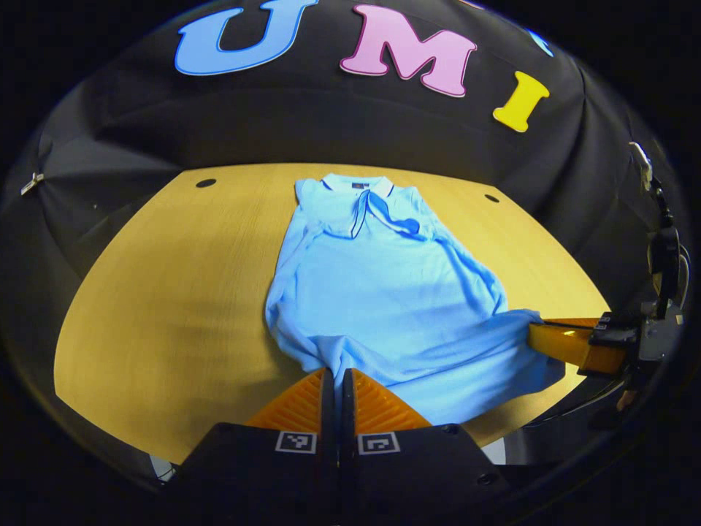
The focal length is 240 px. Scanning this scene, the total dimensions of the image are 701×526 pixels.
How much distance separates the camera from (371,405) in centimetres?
9.1

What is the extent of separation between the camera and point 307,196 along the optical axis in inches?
17.34

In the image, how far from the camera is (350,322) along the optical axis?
0.245 m

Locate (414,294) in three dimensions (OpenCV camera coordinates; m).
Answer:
(0.079, 0.045, 0.285)

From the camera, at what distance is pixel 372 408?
8.8 centimetres

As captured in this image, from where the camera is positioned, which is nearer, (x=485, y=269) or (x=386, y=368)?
(x=386, y=368)

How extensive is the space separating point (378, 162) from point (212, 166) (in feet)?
1.584

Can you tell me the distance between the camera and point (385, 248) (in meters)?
0.347

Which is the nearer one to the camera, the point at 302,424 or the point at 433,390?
the point at 302,424

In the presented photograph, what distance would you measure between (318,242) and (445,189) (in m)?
0.452

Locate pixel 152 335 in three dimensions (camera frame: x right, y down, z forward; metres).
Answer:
(-0.223, 0.092, 0.182)

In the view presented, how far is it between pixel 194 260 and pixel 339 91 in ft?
1.644

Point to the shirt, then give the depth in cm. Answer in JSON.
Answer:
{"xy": [379, 291], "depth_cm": 28.3}

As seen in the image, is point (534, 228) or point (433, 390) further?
point (534, 228)

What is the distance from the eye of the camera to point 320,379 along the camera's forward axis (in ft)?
0.388

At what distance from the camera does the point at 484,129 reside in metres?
0.528

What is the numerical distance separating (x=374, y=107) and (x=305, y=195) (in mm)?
322

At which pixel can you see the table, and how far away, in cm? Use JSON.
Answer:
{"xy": [166, 291], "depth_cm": 23.2}

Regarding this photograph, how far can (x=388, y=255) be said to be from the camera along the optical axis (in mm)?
335
